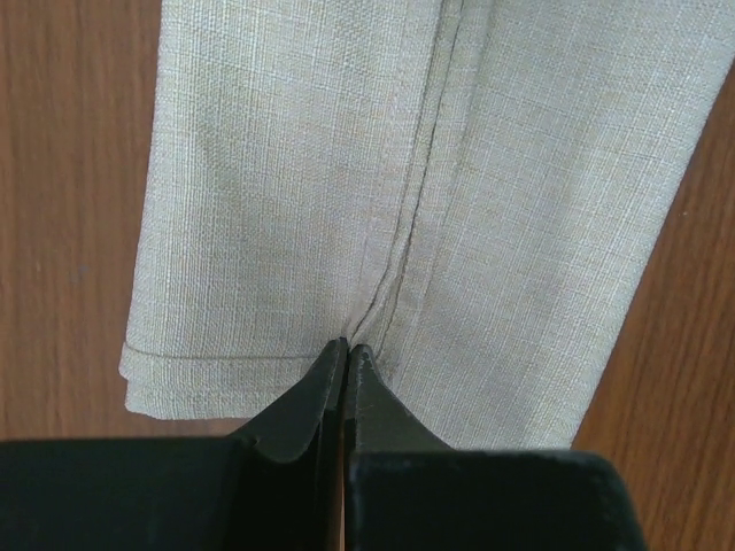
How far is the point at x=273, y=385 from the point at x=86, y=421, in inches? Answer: 2.9 inches or so.
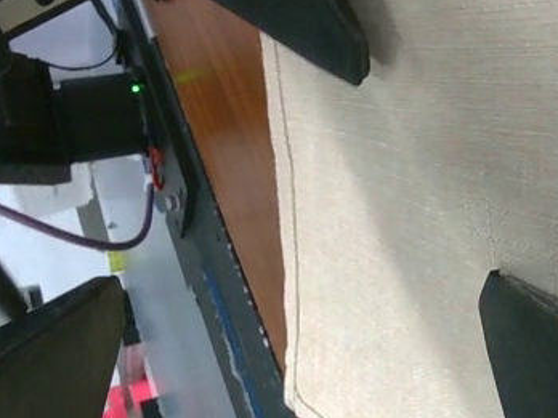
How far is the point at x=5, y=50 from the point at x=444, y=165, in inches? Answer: 4.8 inches or so.
